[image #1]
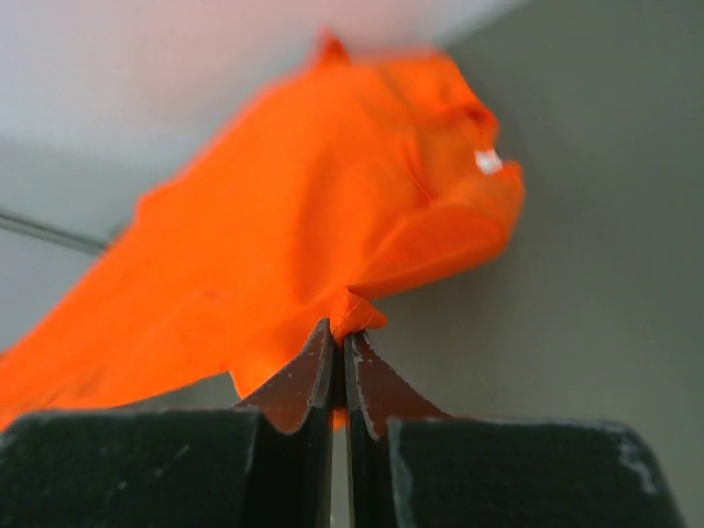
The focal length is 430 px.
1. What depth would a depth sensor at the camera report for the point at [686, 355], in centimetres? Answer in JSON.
{"result_cm": 35.8}
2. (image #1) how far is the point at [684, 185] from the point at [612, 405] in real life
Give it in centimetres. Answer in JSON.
{"result_cm": 21.0}
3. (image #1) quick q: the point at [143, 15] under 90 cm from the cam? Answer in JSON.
{"result": true}
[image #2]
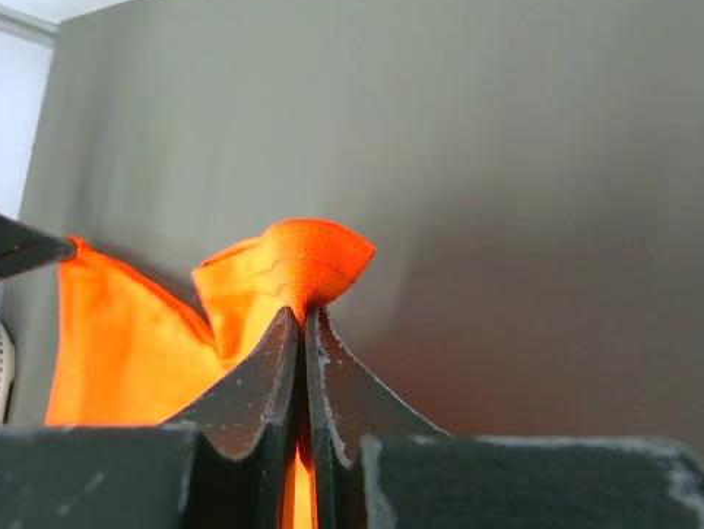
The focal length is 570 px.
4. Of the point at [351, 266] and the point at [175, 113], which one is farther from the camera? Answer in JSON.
{"result": "point at [175, 113]"}
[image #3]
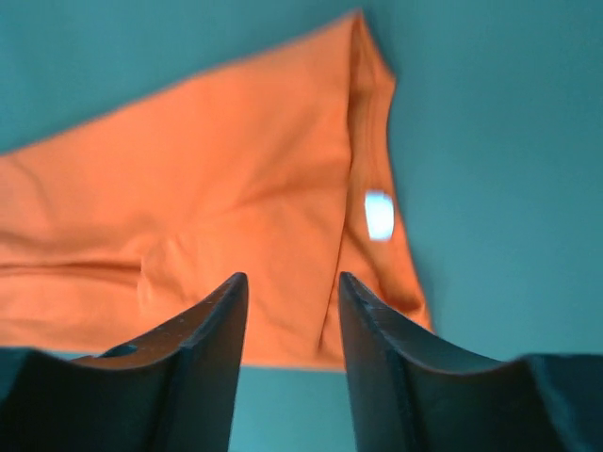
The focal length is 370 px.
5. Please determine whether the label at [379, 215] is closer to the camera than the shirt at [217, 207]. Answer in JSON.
{"result": true}
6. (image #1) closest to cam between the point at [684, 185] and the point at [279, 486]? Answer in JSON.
{"result": "point at [279, 486]"}
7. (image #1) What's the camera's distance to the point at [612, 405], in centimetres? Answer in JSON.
{"result_cm": 37.7}
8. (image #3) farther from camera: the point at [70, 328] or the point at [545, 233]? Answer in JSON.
{"result": "point at [70, 328]"}
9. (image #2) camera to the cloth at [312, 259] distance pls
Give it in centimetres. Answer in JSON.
{"result_cm": 14.3}
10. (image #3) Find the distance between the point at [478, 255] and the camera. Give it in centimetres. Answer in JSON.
{"result_cm": 22.4}
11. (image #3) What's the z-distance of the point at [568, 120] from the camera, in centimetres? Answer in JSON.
{"result_cm": 18.6}
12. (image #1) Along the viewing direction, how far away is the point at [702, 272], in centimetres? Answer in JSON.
{"result_cm": 36.6}
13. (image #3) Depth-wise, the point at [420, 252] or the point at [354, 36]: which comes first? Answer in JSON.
{"result": "point at [354, 36]"}
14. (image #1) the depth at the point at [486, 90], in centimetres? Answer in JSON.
{"result_cm": 52.8}
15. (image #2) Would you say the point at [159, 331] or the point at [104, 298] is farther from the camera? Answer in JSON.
{"result": "point at [104, 298]"}
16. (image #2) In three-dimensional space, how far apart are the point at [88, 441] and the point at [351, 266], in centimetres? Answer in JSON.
{"result_cm": 11.6}
